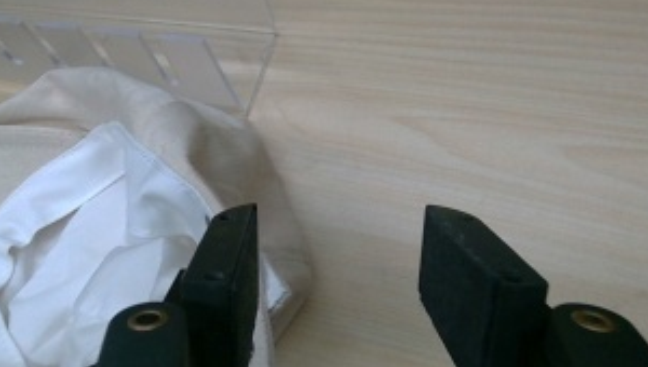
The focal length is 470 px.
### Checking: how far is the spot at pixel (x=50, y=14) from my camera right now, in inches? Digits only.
13.5

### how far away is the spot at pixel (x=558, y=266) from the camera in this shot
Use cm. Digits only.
22.3

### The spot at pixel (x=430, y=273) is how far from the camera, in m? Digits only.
0.097

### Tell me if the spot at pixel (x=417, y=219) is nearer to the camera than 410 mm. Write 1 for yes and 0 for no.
1

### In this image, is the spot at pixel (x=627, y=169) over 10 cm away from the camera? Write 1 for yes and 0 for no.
1

